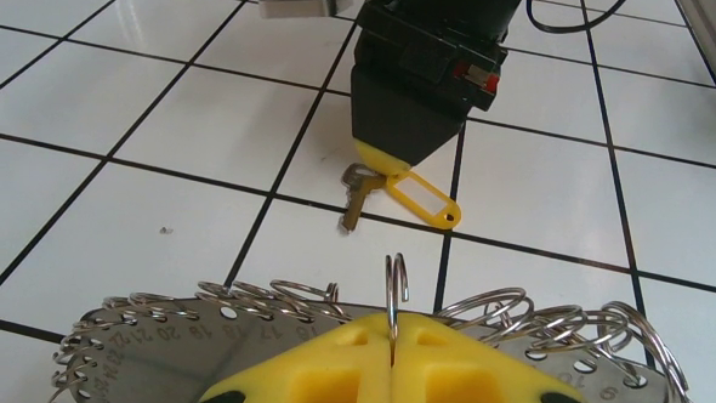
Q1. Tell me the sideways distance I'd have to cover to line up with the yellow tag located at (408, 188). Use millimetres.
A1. 10 millimetres to the right

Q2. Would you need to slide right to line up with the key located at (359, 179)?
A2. No

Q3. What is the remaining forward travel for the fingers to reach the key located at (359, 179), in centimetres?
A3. 18.0 centimetres

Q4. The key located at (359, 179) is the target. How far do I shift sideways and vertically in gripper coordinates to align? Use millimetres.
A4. 18 millimetres to the left / 61 millimetres down

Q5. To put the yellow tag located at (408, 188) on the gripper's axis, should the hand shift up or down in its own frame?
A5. Down

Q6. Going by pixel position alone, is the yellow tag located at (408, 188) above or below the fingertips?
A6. Above

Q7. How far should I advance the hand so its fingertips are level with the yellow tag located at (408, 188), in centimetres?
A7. 17.5 centimetres

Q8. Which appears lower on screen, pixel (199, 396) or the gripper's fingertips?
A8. Pixel (199, 396)

